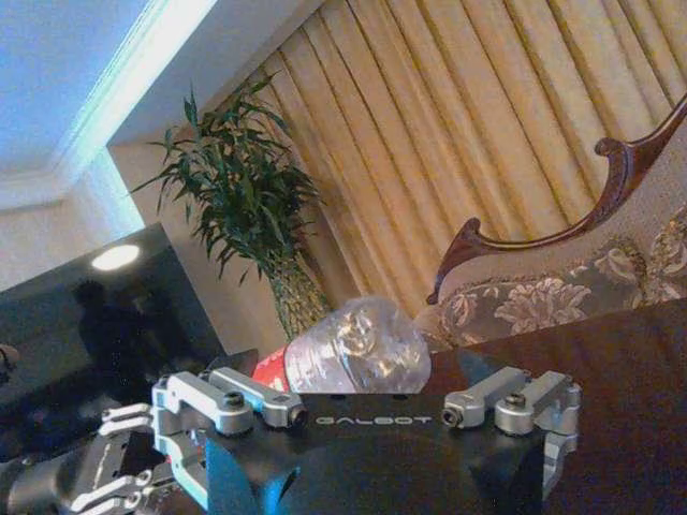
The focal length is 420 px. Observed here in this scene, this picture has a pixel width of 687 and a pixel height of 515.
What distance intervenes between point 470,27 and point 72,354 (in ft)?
8.86

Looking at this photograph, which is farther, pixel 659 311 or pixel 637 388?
pixel 659 311

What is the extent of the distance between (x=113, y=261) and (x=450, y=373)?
2.33 meters

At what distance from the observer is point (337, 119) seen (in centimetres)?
260.5

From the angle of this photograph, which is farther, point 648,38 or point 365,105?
point 365,105

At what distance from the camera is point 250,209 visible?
2189mm

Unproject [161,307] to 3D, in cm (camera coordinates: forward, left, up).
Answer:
(244.0, 103.2, -27.5)

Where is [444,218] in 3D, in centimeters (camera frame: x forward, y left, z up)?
(244.0, -61.5, 24.3)

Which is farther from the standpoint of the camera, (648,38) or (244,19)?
(244,19)

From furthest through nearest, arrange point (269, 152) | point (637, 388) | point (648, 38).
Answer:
point (269, 152) > point (648, 38) > point (637, 388)

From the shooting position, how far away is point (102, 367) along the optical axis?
2.33 metres

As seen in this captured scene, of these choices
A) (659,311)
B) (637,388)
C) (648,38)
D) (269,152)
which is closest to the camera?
(637,388)

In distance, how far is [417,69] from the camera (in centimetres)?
225.2

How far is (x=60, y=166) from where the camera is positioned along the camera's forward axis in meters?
2.99

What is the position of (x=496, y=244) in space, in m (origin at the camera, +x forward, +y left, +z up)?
(1.774, -0.666, 0.068)

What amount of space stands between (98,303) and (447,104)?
7.241 feet

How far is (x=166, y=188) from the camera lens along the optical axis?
9.155 ft

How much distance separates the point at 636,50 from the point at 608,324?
1.79 metres

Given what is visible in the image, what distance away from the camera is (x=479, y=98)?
2.12 m

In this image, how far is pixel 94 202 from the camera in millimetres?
2925

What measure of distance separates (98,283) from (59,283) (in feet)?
0.64

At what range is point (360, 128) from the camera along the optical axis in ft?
8.34

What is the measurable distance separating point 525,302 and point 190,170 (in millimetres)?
1819
